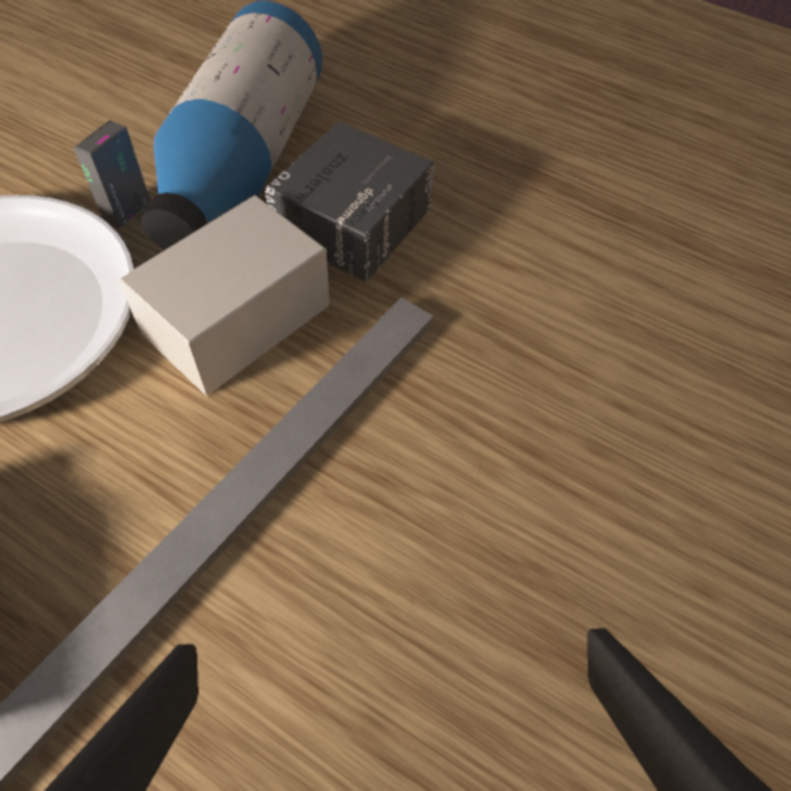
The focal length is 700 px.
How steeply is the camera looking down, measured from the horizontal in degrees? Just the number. 57
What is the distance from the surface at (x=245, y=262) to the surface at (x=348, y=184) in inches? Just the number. 3
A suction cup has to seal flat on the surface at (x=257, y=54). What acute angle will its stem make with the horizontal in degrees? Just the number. 72
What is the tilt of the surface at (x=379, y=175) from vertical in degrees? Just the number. 90
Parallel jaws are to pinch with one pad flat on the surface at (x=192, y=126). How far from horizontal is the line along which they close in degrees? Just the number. 63
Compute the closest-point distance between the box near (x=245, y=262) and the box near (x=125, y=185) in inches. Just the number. 3
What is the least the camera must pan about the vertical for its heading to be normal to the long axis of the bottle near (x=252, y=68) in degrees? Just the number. 77
